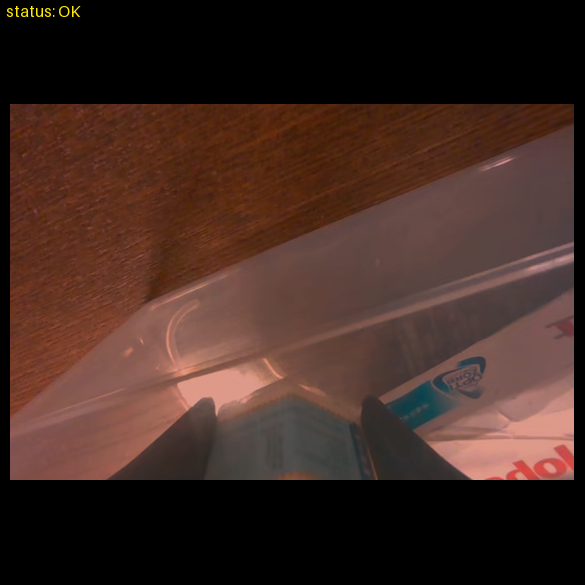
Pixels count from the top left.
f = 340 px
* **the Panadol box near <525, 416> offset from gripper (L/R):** Right 5.9 centimeters
